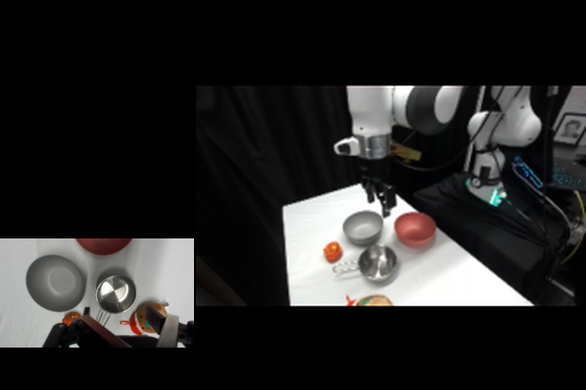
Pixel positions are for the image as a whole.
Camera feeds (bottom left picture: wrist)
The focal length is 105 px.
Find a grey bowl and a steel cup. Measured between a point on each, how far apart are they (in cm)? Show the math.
Grey bowl: at (55, 282), depth: about 36.5 cm
Steel cup: at (115, 294), depth: about 38.0 cm
Difference across the image: about 21.5 cm
Depth difference = 38.0 - 36.5 = 1.5 cm
Total distance = sqrt(difference across the image^2 + depth difference^2) = sqrt(21.5^2 + 1.5^2) = 21.6 cm
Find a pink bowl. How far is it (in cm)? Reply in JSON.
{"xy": [103, 244], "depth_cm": 32.4}
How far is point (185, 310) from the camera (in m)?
0.406
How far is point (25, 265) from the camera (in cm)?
35.0
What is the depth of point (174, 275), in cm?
36.4
